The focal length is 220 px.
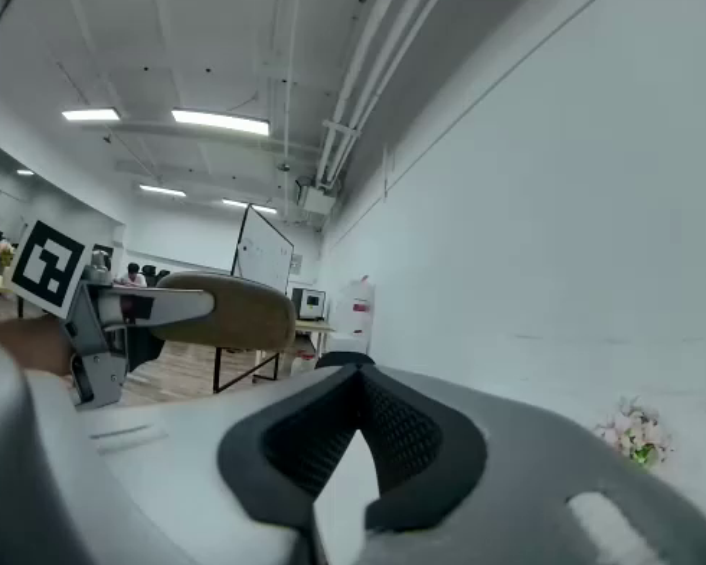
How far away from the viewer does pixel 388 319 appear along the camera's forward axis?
1.452 meters

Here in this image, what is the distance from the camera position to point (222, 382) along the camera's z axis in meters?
2.276

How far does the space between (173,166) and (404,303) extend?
16.726 ft

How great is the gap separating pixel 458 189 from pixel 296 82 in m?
2.393

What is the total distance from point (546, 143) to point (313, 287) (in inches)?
208.67

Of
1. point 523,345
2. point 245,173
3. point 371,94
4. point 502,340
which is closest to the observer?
point 523,345

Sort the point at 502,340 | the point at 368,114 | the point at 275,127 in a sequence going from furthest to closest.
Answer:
1. the point at 275,127
2. the point at 368,114
3. the point at 502,340

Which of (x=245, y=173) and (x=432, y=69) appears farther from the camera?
(x=245, y=173)

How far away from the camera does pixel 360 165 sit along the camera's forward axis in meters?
2.754

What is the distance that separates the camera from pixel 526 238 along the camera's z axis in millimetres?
572

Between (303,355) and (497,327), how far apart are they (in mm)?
1904

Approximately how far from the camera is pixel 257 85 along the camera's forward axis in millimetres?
1937

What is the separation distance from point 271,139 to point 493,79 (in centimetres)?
307.1

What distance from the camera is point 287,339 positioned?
23.3 centimetres

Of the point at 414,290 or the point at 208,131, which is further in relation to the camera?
the point at 208,131

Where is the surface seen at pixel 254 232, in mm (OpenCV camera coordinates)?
(-726, -356, 1502)

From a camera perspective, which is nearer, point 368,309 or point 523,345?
point 523,345

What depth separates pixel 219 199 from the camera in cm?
436.8

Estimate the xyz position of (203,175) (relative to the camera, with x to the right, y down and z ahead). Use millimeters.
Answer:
(-3101, -2149, 3702)

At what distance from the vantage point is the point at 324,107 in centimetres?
226.3

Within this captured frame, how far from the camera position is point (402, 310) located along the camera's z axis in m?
1.284

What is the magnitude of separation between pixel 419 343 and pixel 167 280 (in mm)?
1072

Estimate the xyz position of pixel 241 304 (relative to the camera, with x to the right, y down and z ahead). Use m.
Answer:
(-0.111, 0.023, 0.205)
